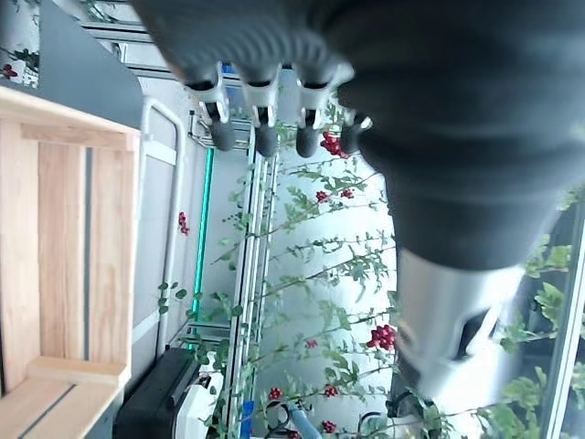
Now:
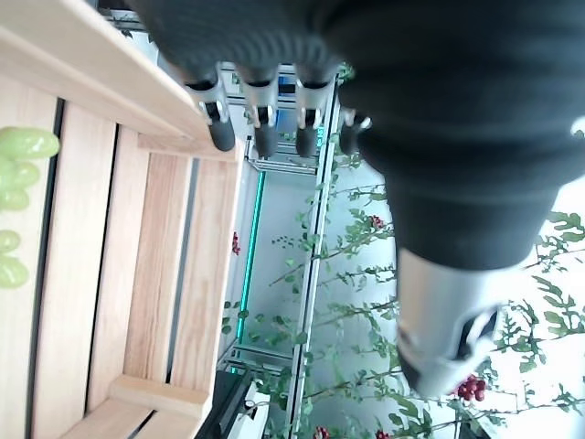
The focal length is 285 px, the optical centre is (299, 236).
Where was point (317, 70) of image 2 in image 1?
on the gripper
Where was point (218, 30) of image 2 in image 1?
on the gripper
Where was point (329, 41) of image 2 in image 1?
on the gripper
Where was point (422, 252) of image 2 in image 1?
on the gripper
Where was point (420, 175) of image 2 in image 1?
on the gripper
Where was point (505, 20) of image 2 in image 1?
on the gripper
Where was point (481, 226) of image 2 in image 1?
on the gripper
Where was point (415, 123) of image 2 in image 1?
on the gripper
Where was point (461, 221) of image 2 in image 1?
on the gripper
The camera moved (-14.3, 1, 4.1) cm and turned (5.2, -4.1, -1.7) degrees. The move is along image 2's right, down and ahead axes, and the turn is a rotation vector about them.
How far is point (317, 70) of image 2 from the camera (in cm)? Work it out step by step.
Match in image 1: it moves with the camera, so can't triangulate
Depth by eye: about 11.1 cm
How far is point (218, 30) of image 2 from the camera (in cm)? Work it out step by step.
Match in image 1: it moves with the camera, so can't triangulate
Depth by eye: about 8.0 cm
